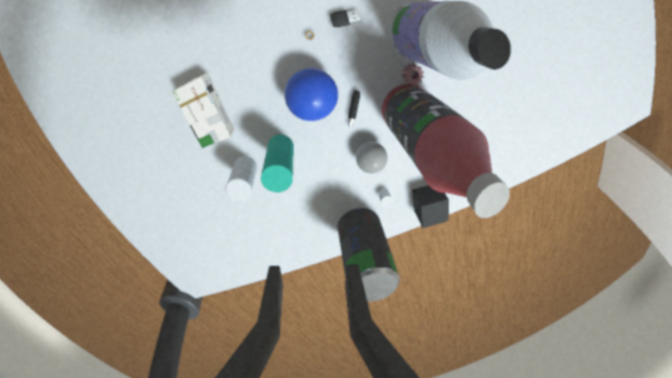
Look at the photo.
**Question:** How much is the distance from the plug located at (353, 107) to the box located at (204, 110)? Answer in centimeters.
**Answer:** Around 16.8 cm.

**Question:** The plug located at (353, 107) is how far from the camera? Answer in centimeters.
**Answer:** Around 31.9 cm.

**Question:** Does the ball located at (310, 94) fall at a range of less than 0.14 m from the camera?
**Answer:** No.

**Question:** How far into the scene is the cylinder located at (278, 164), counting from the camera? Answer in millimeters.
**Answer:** Around 274 mm.

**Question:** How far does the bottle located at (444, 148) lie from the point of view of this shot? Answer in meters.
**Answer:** Around 0.206 m.

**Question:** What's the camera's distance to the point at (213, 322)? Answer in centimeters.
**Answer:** Around 201.4 cm.

